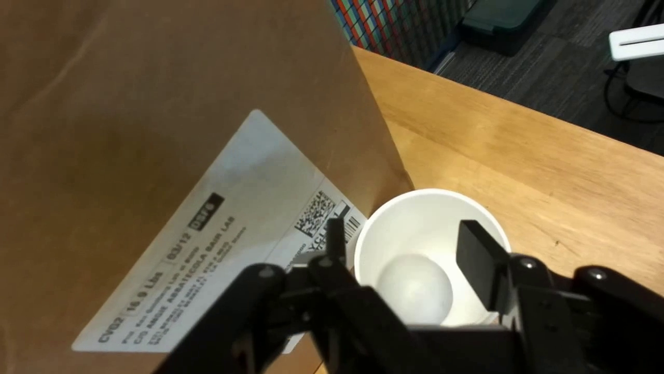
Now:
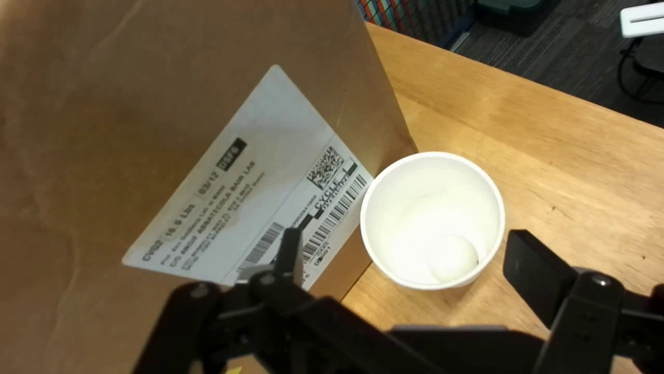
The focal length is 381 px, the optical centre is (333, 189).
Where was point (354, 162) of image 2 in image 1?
[346, 204]
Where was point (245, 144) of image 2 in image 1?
[222, 199]
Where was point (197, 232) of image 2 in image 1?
[166, 302]
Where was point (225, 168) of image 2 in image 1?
[199, 228]
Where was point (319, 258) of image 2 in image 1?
hidden
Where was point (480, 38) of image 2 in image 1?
[465, 58]
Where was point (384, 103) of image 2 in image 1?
[378, 140]
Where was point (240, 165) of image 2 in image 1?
[217, 222]
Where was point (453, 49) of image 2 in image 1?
[439, 68]
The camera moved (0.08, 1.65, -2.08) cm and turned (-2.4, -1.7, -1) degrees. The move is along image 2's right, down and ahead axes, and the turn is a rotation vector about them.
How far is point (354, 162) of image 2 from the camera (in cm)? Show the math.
In image 1: (346, 204)
Lens distortion: small
With the camera's turn undone = (346, 204) rotated by (2.4, 1.7, 1) degrees = (357, 188)
Disparity in y = 188 - 162 = 26 px
Pixels from centre = 188 - 189 = -1 px
Depth = (focal length × move down - pixels from centre × move ahead) / disparity = (381 × 1.65 - (-1) × (-2.08)) / 26 = (628.65 - 2.08) / 26 = 626.57 / 26 = 24.1 cm
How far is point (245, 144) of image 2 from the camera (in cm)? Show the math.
In image 1: (222, 199)
Lens distortion: small
With the camera's turn undone = (222, 199) rotated by (2.4, 1.7, 1) degrees = (234, 181)
Disparity in y = 181 - 144 = 37 px
Pixels from centre = 181 - 189 = -8 px
Depth = (focal length × move down - pixels from centre × move ahead) / disparity = (381 × 1.65 - (-8) × (-2.08)) / 37 = (628.65 - 16.64) / 37 = 612.01 / 37 = 16.5 cm
